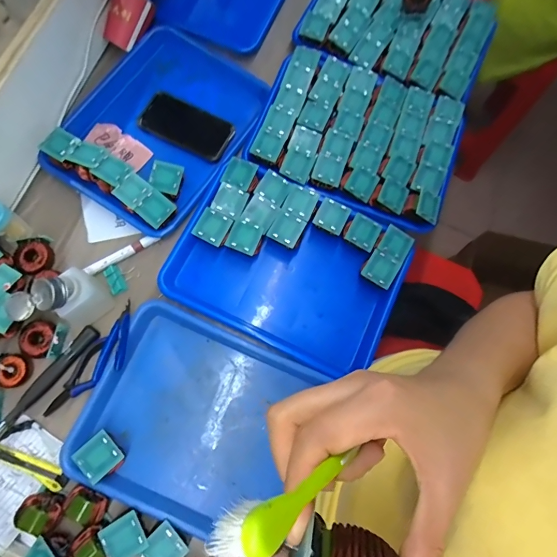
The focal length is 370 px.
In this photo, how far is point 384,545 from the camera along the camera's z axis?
0.150 metres

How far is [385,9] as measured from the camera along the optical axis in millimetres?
718

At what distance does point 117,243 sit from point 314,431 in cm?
51.3

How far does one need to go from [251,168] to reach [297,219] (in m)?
0.109

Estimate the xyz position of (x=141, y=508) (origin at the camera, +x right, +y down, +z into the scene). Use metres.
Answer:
(-0.172, 0.288, 0.458)

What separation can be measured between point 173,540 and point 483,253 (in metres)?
1.074

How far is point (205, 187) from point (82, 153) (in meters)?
0.190

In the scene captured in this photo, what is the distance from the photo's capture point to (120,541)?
433 millimetres

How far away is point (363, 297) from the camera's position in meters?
0.560

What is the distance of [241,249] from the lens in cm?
53.2

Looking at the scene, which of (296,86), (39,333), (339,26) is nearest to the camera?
(39,333)

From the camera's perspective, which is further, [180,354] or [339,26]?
[339,26]

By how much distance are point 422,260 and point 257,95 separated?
0.524 meters

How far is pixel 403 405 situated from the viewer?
0.536 ft

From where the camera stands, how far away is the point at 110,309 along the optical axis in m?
0.543

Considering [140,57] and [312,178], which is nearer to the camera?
[312,178]

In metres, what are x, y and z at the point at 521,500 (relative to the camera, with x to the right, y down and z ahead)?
(0.115, 0.105, 0.175)

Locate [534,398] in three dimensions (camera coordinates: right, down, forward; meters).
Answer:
(0.155, 0.072, 0.224)

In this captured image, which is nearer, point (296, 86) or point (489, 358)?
point (489, 358)

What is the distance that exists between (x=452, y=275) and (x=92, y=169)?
77.4 cm

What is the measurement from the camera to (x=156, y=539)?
44.2cm

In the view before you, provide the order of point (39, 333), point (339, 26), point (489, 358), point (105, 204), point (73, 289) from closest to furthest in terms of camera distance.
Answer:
point (489, 358) < point (73, 289) < point (39, 333) < point (105, 204) < point (339, 26)

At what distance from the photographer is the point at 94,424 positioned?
497 mm
